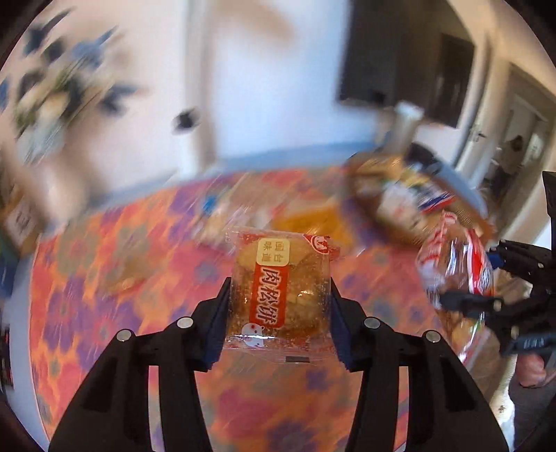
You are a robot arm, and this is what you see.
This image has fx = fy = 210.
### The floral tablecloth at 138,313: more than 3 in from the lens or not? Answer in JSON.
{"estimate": true}

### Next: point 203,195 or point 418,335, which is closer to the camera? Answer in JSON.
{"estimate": "point 418,335"}

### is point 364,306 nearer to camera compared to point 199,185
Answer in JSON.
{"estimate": true}

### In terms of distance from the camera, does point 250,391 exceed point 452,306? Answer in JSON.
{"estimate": true}

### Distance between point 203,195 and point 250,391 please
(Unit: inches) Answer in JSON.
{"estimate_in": 11.1}

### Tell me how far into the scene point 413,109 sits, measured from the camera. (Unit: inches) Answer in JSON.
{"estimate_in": 14.6}

